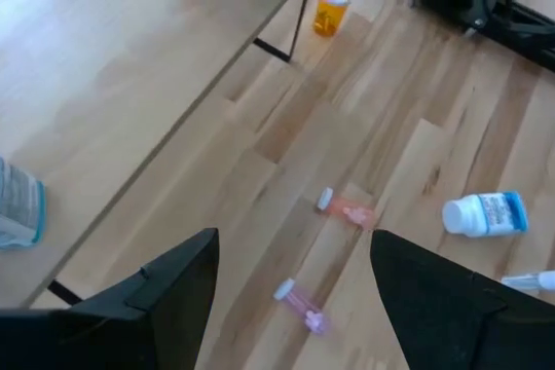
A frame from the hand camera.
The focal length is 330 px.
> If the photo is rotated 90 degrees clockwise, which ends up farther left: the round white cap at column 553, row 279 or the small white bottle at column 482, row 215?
The round white cap
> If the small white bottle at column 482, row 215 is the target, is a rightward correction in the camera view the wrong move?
No
